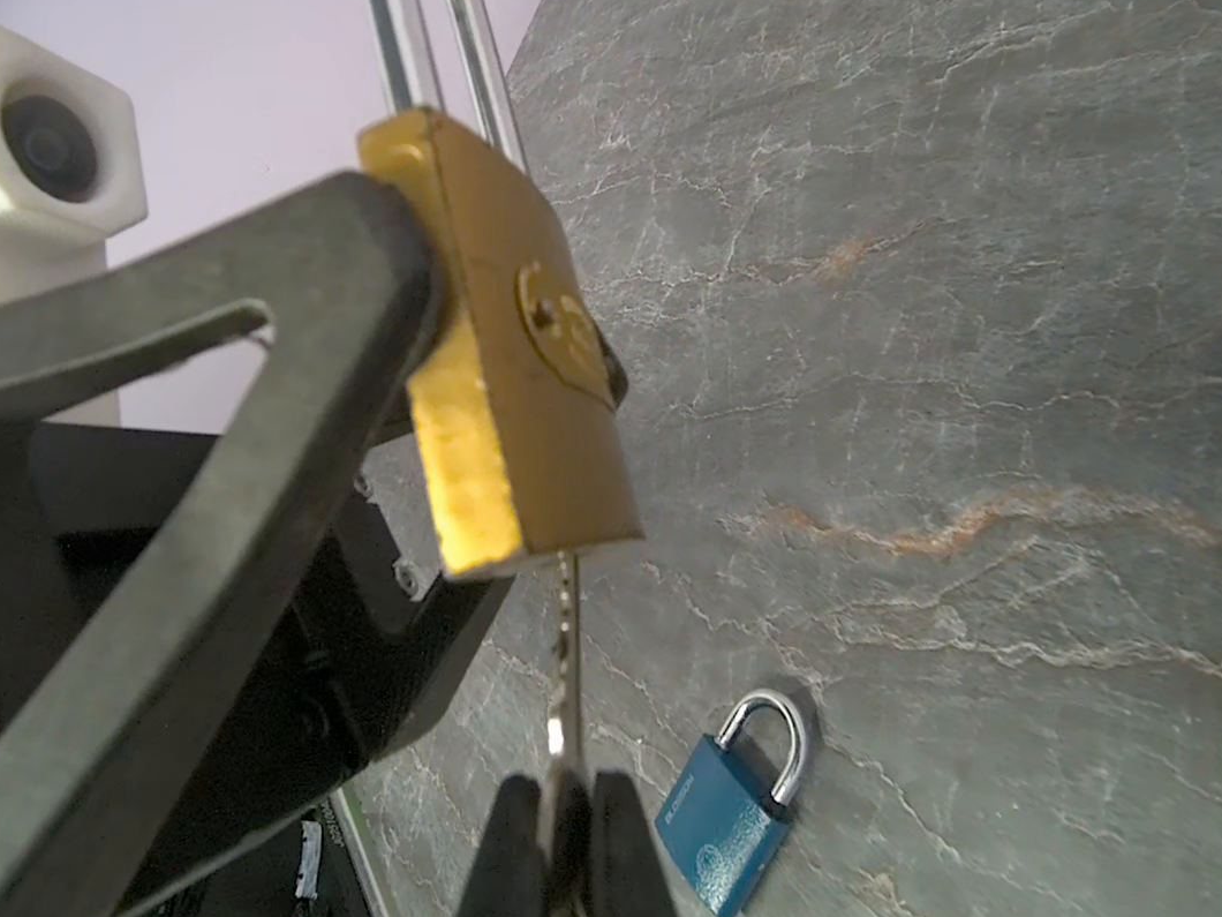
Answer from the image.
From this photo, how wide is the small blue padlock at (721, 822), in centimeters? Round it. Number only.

4

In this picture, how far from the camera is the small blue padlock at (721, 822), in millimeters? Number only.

246

